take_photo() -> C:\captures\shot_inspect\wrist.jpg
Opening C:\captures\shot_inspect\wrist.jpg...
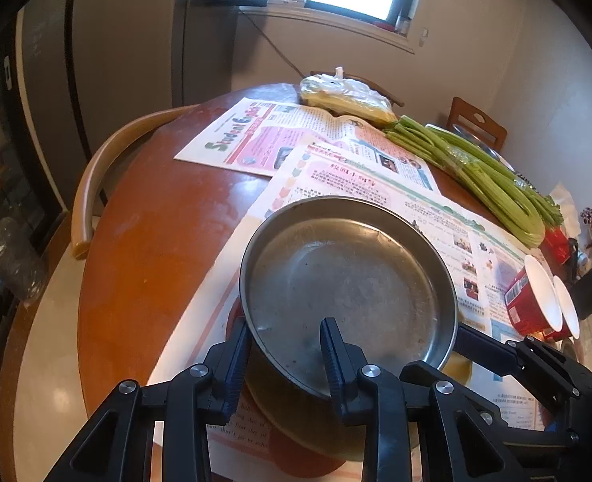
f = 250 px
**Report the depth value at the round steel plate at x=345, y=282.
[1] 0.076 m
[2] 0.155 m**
[2]

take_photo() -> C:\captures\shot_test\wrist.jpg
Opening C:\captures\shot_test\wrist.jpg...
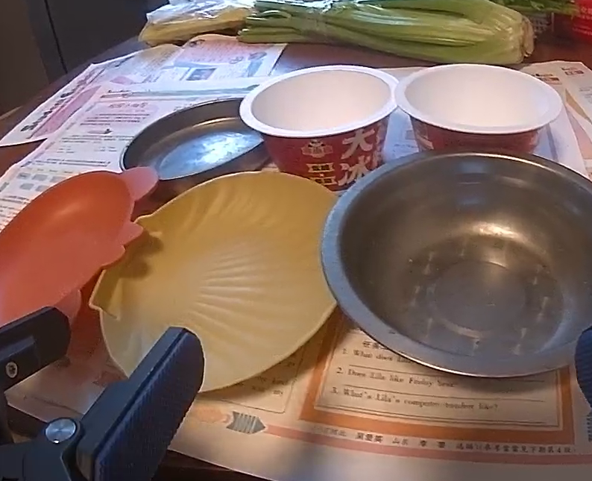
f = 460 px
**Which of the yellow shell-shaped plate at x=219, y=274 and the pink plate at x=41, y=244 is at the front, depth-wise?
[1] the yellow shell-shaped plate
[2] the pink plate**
[1]

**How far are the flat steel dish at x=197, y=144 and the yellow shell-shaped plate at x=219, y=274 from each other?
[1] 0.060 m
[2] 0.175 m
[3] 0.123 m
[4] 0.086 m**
[2]

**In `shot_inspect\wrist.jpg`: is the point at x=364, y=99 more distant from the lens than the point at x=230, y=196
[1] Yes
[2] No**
[1]

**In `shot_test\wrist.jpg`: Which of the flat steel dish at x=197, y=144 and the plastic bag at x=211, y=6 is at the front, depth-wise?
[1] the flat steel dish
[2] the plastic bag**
[1]

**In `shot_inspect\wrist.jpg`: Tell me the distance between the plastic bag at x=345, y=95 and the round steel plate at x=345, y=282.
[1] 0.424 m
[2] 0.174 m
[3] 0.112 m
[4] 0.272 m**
[1]

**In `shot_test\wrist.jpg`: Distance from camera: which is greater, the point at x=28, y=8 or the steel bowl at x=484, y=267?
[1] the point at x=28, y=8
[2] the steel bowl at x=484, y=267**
[1]

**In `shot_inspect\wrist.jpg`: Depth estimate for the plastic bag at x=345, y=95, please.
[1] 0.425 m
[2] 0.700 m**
[1]

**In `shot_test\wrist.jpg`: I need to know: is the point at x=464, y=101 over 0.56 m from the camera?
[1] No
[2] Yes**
[1]

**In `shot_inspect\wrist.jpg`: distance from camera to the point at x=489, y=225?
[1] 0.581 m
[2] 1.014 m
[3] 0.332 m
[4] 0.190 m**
[3]

